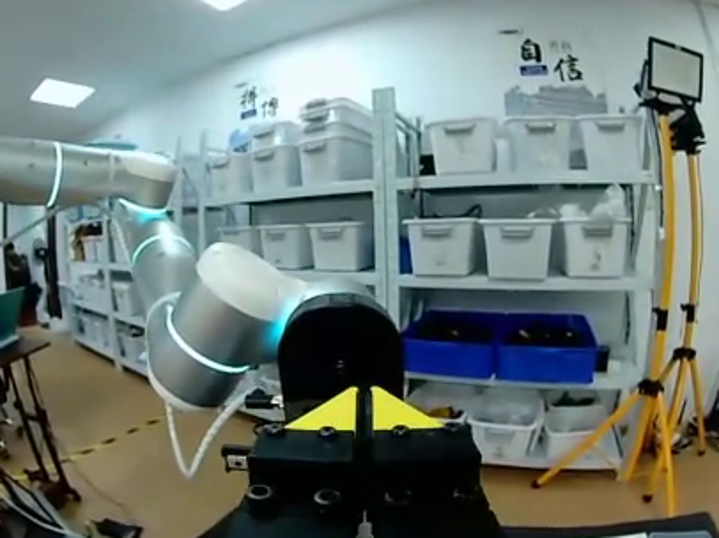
| distance camera to the surface at (477, 423) | 1.43 m. |
| sensor-to-surface at (445, 376) distance | 1.51 m. |
| measured depth of the surface at (98, 154) | 0.47 m. |
| distance from camera to the surface at (360, 73) | 2.15 m. |
| est. distance the surface at (424, 91) to the surface at (360, 73) | 0.46 m. |
